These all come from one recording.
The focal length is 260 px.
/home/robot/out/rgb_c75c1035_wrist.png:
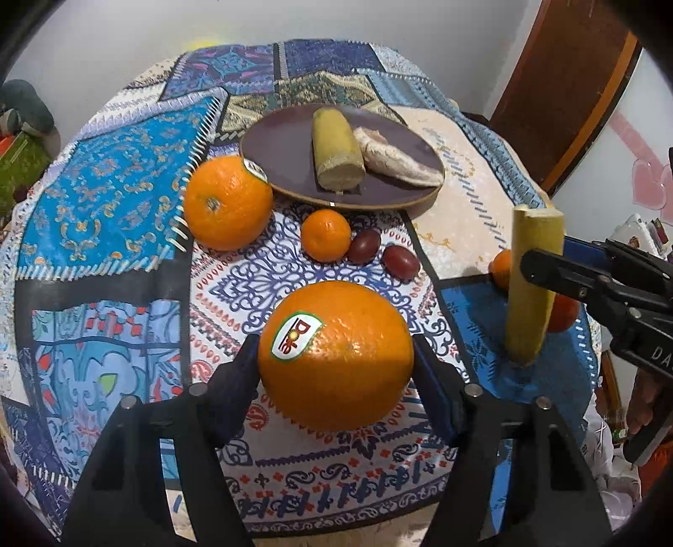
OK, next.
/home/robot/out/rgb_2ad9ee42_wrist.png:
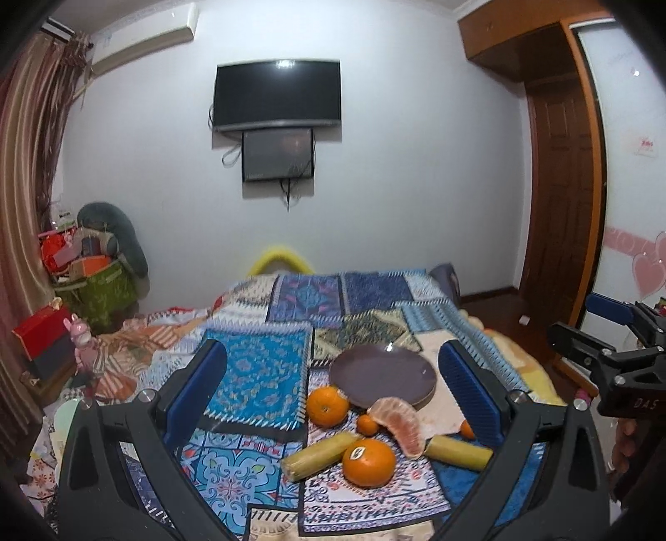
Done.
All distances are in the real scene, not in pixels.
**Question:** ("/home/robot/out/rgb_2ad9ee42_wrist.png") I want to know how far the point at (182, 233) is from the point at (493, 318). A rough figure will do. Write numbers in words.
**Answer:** Two hundred twenty-five centimetres

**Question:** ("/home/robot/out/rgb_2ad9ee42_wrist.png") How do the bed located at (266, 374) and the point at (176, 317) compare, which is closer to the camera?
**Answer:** The bed located at (266, 374)

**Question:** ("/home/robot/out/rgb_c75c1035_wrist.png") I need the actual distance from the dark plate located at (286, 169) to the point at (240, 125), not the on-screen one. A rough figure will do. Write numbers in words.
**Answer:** Thirteen centimetres

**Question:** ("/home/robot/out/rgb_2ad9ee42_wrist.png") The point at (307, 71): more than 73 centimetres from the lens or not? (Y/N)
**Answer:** Y

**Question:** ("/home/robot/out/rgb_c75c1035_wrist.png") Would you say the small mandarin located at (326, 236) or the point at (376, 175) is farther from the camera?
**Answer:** The point at (376, 175)

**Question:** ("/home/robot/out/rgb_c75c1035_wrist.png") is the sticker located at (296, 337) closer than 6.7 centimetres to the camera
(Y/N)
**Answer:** N

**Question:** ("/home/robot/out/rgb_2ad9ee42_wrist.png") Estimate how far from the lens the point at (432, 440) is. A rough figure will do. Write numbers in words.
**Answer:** Twenty-six centimetres

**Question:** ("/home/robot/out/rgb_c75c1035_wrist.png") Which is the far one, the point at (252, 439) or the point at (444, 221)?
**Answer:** The point at (444, 221)

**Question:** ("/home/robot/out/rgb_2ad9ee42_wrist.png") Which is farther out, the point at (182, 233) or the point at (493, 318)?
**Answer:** The point at (493, 318)

